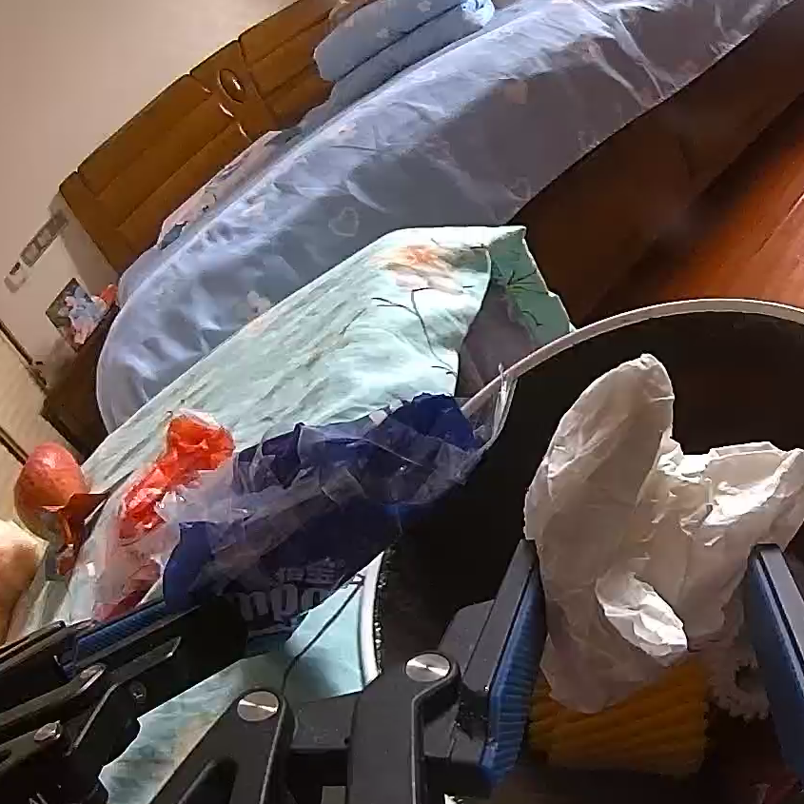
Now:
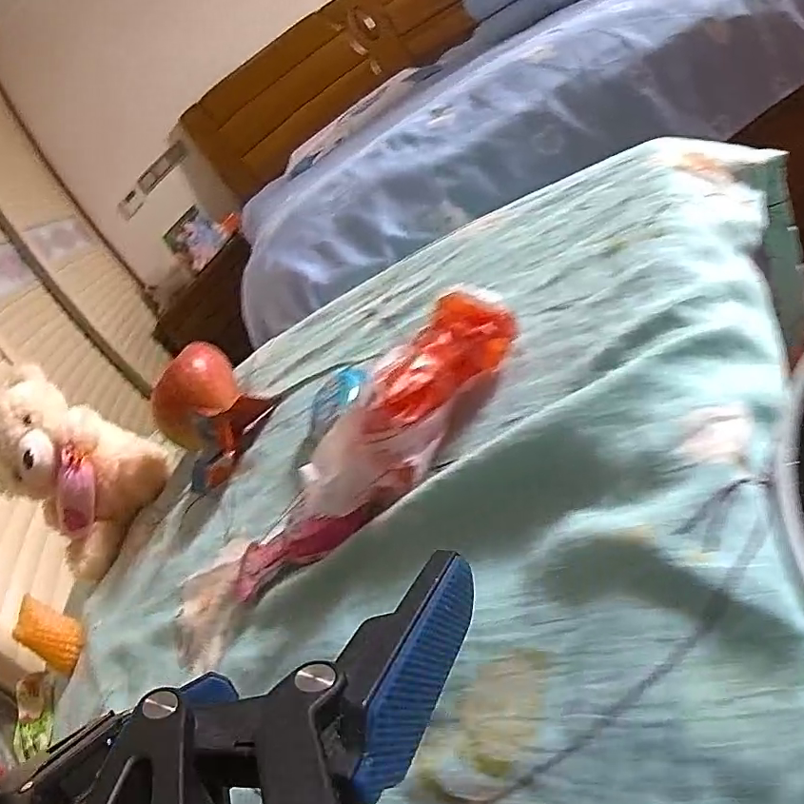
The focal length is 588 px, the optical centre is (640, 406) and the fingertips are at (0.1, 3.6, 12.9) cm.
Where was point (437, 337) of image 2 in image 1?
[170, 454]
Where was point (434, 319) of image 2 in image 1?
[169, 438]
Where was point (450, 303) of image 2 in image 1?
[179, 423]
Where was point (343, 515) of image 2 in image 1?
[115, 602]
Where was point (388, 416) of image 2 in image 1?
[133, 524]
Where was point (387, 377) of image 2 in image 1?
[129, 493]
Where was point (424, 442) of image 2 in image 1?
[163, 544]
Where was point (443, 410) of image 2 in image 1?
[175, 517]
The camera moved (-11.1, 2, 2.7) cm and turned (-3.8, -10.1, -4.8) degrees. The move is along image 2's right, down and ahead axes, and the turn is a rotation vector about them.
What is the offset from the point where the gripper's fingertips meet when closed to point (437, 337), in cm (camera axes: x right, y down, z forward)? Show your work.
Match in image 1: (170, 454)
Lens distortion: too large to triangulate
Depth by eye ≈ 24.4 cm
Right of the camera ≈ -8.9 cm
Down from the camera ≈ -3.0 cm
Offset = (right, down, depth) - fingertips = (-8.9, -3.0, 24.4) - (0.1, 3.6, 12.9) = (-9.0, -6.6, 11.5) cm
Is that point where the fingertips would close? no
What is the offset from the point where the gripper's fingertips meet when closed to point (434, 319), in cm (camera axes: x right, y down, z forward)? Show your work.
Match in image 1: (169, 438)
Lens distortion: too large to triangulate
Depth by eye ≈ 24.5 cm
Right of the camera ≈ -9.1 cm
Down from the camera ≈ -3.8 cm
Offset = (right, down, depth) - fingertips = (-9.1, -3.8, 24.5) - (0.1, 3.6, 12.9) = (-9.2, -7.4, 11.6) cm
Is that point where the fingertips would close? no
